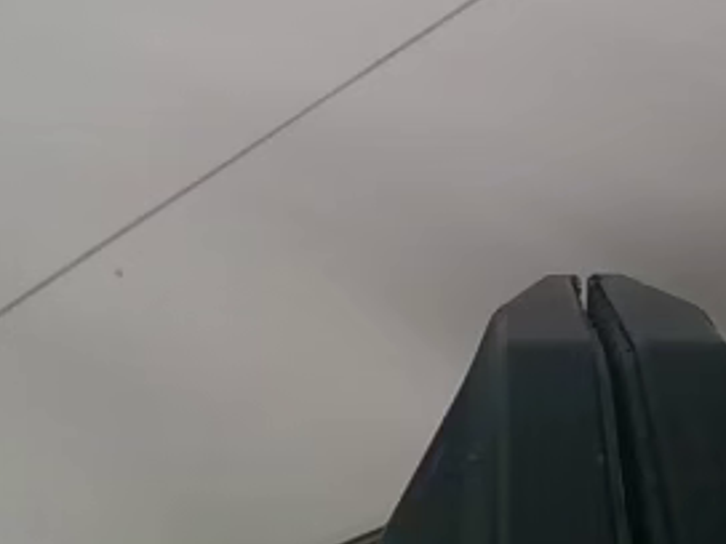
Query: How far away does point (487, 262) sit from the point where this was shot in cm?
Result: 24.7
Query: What distance separates point (377, 116) from the camera in cm?
Result: 29.2
Query: I'd like the distance from the camera to point (396, 118). I need it in cm.
Result: 29.1
Query: I need to know if point (681, 417) is closer than 4 centimeters to the camera. (yes/no)
Result: no
Query: What's the camera depth reading for point (345, 260) in cm?
Result: 25.2
